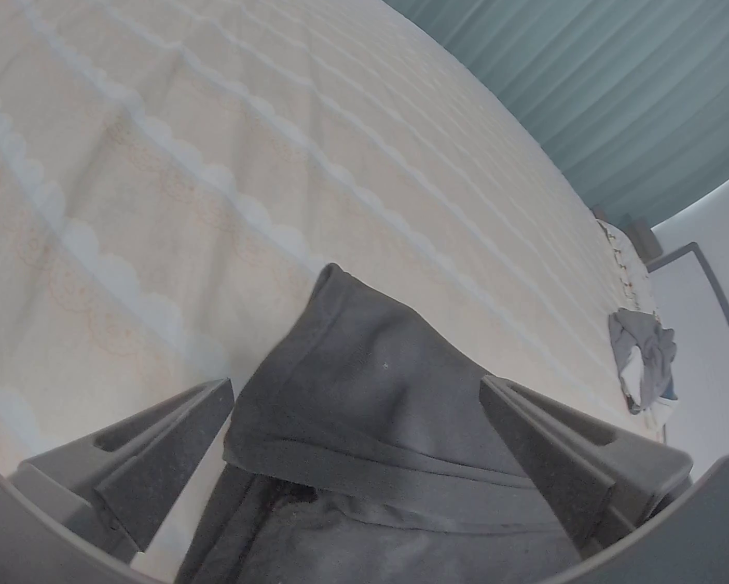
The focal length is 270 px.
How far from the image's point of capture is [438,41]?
38.21 inches

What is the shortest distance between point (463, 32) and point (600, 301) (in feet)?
4.33

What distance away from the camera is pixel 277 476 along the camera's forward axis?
0.09 metres

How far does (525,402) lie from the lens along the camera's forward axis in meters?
0.07

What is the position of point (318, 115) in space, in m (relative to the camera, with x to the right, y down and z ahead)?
(-0.040, -0.153, 0.201)

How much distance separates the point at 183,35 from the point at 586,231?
110.2 centimetres

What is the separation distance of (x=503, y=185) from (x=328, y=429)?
435 millimetres

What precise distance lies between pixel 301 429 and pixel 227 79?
0.801ft

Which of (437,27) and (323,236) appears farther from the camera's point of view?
(437,27)

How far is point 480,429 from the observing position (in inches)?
6.38

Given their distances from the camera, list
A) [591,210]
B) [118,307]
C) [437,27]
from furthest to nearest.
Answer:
1. [591,210]
2. [437,27]
3. [118,307]

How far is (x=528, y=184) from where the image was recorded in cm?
49.7

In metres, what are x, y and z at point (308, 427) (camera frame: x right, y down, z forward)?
(-0.022, 0.056, 0.105)

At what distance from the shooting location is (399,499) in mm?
114

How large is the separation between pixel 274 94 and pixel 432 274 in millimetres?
200

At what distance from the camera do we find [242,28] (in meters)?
0.19

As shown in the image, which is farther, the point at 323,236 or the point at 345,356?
the point at 323,236

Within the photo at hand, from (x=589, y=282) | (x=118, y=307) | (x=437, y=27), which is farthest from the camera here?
(x=437, y=27)

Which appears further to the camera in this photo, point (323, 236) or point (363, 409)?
point (323, 236)

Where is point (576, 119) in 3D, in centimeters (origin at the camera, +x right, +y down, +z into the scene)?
(110.8, -83.2, 99.0)

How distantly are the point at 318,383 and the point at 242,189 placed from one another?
0.12m

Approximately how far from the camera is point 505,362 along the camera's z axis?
8.86 inches

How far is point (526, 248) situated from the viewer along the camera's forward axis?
342 millimetres
